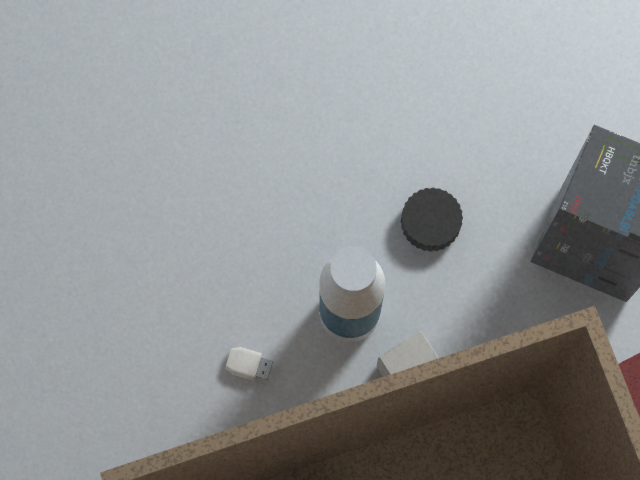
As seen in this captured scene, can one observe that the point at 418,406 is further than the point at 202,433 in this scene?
No

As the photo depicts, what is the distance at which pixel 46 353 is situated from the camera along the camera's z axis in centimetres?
107.8

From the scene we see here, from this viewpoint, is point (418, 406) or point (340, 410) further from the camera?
point (418, 406)

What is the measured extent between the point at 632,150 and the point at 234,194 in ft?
0.994

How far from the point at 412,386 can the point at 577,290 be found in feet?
0.902

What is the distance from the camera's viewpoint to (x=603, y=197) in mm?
966

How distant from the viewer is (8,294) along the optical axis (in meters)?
1.090

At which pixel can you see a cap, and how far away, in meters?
(431, 219), 1.089 meters

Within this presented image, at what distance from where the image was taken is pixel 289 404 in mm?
1068

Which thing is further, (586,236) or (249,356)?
(249,356)

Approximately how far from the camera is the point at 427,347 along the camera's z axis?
1043mm

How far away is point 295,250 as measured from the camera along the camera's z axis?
43.26 inches

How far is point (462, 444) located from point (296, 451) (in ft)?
0.502

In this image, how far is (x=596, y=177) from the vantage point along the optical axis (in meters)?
0.970

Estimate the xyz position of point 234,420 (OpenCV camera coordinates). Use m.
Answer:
(-0.062, 0.130, 1.065)

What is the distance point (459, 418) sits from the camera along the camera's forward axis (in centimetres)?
106.1

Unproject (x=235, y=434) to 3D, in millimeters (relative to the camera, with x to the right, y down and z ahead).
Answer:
(-48, 110, 841)

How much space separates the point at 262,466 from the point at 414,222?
22.6 cm
